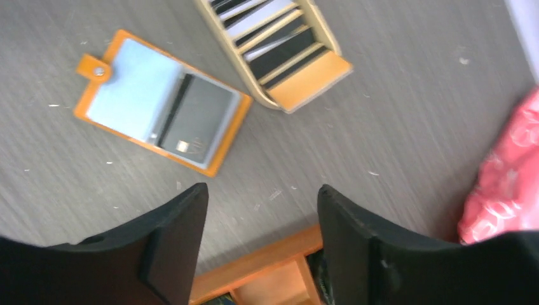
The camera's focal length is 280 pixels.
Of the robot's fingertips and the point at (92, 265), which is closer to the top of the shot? the robot's fingertips
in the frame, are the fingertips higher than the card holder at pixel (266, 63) no
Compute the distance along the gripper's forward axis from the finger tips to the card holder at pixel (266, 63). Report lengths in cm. 18.4 cm
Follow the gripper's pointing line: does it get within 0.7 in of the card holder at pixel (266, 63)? no
